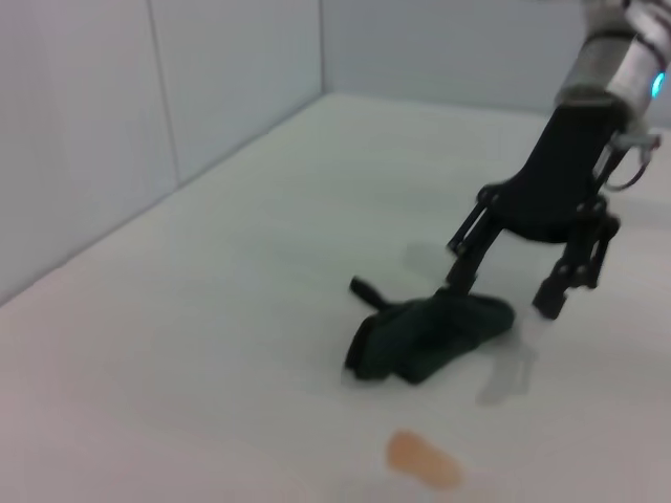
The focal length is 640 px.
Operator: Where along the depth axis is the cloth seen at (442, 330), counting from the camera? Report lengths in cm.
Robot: approximately 45.8 cm
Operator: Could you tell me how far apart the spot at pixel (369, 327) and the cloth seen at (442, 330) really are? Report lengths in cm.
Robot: approximately 5.6 cm
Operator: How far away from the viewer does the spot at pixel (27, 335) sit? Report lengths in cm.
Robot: approximately 49.0 cm
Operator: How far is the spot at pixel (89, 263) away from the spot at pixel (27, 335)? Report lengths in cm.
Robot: approximately 10.4 cm
